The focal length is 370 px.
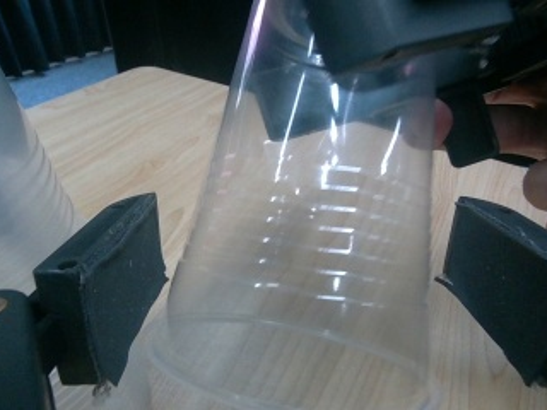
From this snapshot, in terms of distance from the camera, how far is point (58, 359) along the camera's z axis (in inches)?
2.93

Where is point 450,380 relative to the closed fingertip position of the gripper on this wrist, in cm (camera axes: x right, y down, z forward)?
(8.2, 8.2, 7.5)

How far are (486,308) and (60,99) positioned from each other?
46.5 centimetres

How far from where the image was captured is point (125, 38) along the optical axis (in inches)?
50.51

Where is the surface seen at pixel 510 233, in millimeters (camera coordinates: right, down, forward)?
(59, 7, 92)

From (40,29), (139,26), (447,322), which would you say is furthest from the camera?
(40,29)

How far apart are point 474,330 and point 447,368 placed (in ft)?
0.109

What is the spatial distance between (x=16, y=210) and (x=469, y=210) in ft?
0.386

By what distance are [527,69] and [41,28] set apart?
2.436 meters

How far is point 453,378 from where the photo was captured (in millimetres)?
190

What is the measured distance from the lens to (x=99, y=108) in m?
0.411

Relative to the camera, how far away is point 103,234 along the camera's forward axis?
0.291 feet

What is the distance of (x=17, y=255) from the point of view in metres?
0.089

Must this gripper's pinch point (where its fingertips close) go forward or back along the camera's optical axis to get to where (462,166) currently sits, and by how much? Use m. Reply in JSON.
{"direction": "forward", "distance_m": 0.020}

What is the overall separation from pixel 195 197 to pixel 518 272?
0.241 metres

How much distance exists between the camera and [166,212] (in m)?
0.279

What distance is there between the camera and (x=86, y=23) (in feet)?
7.060

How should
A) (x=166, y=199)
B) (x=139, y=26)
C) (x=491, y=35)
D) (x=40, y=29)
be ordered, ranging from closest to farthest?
(x=491, y=35)
(x=166, y=199)
(x=139, y=26)
(x=40, y=29)

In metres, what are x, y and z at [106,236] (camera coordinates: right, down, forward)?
(-0.040, 0.008, 0.088)

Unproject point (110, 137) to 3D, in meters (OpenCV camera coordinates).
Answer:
(-0.160, -0.066, 0.362)

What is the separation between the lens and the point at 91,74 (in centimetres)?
203.6

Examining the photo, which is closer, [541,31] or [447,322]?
[541,31]

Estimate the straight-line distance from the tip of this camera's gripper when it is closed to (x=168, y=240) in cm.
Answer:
16.6

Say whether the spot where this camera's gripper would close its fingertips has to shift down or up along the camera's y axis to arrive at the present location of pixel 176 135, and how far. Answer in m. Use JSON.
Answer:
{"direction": "up", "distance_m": 0.077}

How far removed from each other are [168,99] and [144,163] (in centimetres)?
13.7

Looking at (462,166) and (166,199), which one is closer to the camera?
(462,166)

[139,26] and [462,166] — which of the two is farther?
[139,26]
